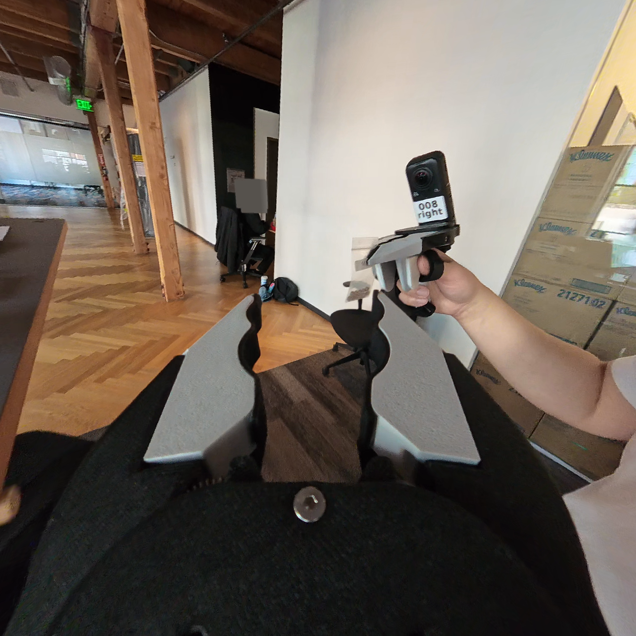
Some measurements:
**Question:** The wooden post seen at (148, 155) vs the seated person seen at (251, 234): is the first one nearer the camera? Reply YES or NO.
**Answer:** YES.

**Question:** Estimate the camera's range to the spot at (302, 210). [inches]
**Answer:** 121.8 inches.

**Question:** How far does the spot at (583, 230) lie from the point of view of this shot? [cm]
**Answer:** 138.8 centimeters.

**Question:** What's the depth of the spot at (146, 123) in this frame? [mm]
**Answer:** 2375 millimeters.

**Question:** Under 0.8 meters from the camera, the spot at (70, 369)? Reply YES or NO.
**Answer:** NO.

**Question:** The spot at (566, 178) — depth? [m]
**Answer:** 1.391 meters.

